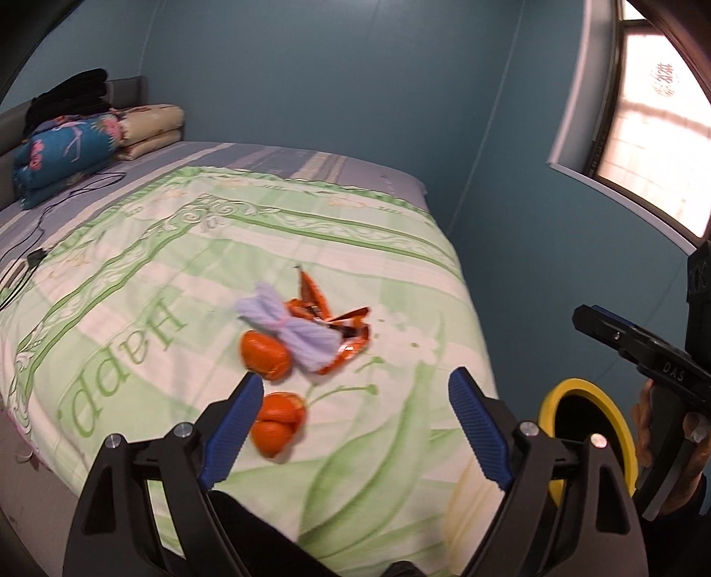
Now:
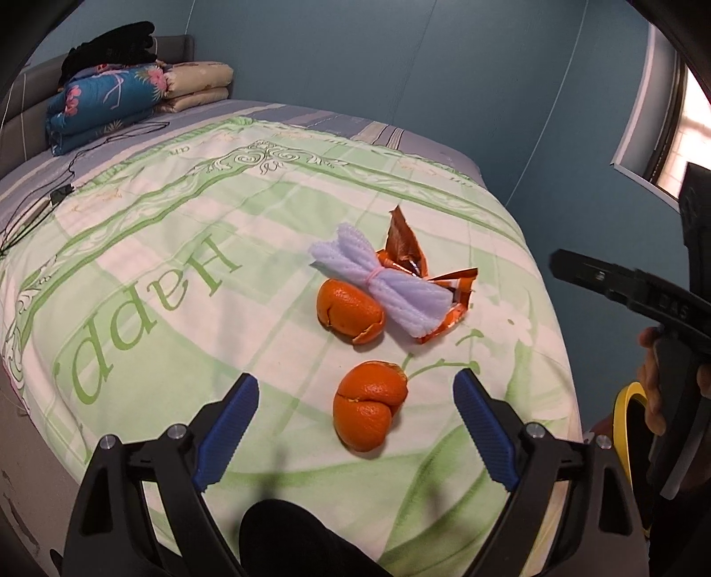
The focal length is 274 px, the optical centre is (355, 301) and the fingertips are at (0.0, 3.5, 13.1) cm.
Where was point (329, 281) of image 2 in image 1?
[247, 332]
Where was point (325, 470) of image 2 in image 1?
[248, 472]
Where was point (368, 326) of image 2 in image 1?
[275, 366]
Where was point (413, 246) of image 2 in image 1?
[315, 294]
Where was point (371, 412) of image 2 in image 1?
[268, 429]
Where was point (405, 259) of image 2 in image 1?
[310, 305]
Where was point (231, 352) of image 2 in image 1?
[181, 392]
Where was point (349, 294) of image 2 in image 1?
[260, 342]
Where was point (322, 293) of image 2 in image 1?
[242, 343]
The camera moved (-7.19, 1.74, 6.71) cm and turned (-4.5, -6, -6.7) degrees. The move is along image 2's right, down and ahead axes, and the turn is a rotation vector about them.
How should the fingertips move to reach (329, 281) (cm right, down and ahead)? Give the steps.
Same point in image 1: (247, 332)
Lens distortion: too large to triangulate
Depth by eye ≈ 23.6 cm
Right of the camera = (x − centre x) × depth / focal length = (329 − 355) × 23.6 / 274 = -2.2 cm
Down from the camera = (y − centre y) × depth / focal length = (281 − 301) × 23.6 / 274 = -1.7 cm
From the fingertips = (right, down, depth) − fingertips = (-2.2, -1.7, 23.6) − (0.0, 3.5, 13.1) = (-2.2, -5.2, 10.5) cm
Between the fingers? no
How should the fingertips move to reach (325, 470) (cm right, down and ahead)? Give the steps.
Same point in image 1: (248, 472)
Lens distortion: too large to triangulate
Depth by eye ≈ 15.1 cm
Right of the camera ≈ -1.9 cm
Down from the camera ≈ 10.9 cm
From the fingertips = (right, down, depth) − fingertips = (-1.9, 10.9, 15.1) − (0.0, 3.5, 13.1) = (-1.9, 7.4, 2.0) cm
Between the fingers? no
